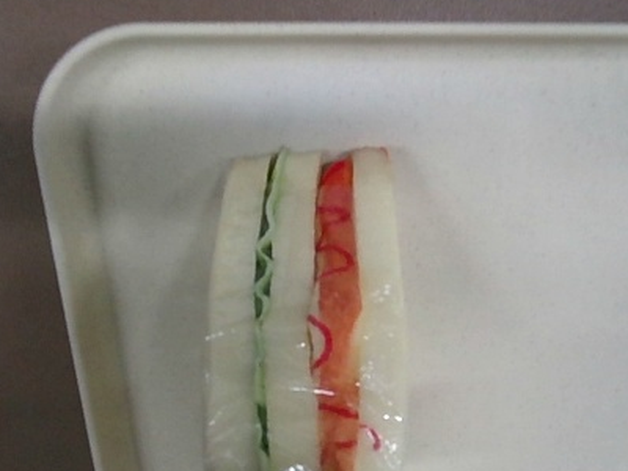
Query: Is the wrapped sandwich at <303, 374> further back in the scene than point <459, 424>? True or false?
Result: false
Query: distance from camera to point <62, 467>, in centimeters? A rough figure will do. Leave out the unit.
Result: 23
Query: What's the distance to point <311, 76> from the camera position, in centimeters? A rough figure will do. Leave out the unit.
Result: 19
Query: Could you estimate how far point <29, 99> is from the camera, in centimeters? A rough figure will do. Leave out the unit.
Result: 20
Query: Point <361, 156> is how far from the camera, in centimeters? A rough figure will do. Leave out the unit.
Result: 18
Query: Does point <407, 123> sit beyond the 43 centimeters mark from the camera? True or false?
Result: false
